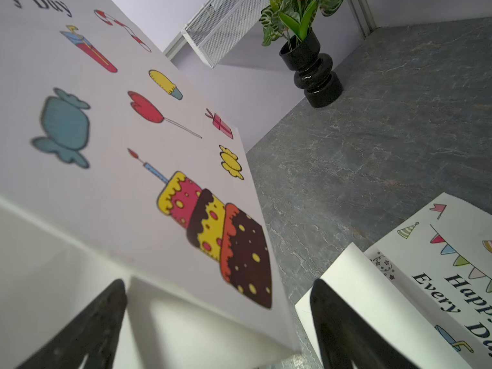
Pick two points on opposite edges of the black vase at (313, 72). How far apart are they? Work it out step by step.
Physical size: about 19.2 cm
Endpoints: (294, 35), (330, 103)
Size in the image = sqrt((330 - 294)^2 + (103 - 35)^2) = 77 px
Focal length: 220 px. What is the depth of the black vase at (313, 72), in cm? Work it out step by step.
Distance = focal length * physical size / size in the image = 220 * 19.2 / 77 = 54.9 cm
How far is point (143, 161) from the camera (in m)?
0.096
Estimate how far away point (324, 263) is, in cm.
36.6
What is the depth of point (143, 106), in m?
0.130
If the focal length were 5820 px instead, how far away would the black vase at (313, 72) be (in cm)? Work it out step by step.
Distance = focal length * physical size / size in the image = 5820 * 19.2 / 77 = 1451.2 cm
